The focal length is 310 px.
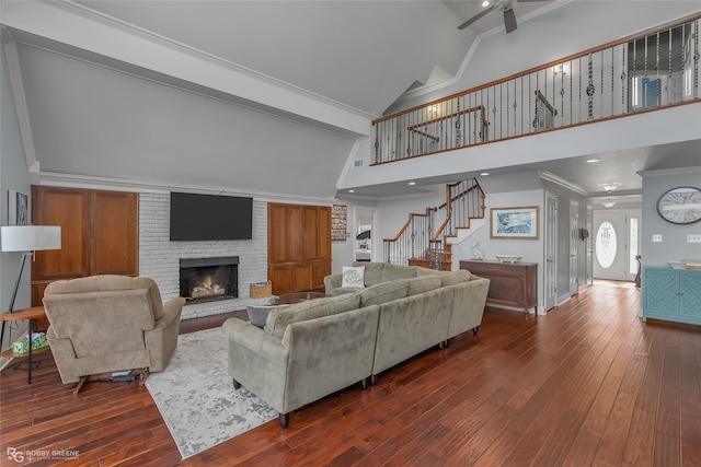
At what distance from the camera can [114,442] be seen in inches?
87.4

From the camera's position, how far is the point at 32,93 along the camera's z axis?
383 centimetres

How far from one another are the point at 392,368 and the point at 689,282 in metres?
5.00

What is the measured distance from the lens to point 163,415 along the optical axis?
2.54 m

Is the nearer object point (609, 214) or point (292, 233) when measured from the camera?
point (292, 233)

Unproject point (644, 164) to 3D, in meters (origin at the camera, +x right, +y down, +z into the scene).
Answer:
(4.33, -1.02, 4.62)

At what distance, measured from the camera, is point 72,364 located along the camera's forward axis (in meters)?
2.93

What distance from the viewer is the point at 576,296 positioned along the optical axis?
714cm

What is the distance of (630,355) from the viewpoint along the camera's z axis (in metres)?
3.75

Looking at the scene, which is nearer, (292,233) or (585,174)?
(585,174)

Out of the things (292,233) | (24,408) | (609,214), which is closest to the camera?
(24,408)

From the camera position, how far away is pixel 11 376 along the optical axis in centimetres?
320

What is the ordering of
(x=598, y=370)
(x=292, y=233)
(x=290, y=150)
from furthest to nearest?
(x=292, y=233) → (x=290, y=150) → (x=598, y=370)

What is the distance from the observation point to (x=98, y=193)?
522cm

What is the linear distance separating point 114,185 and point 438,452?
6105mm

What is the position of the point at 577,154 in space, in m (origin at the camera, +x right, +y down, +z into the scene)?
(2.89, -1.00, 3.99)

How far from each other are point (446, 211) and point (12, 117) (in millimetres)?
7423

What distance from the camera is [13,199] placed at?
363 centimetres

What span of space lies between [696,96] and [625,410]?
3508 mm

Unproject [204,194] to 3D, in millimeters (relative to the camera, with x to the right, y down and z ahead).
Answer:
(-2915, -786, 6262)

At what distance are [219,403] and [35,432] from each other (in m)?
1.26

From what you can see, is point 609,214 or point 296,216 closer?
point 296,216

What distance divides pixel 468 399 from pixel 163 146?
219 inches
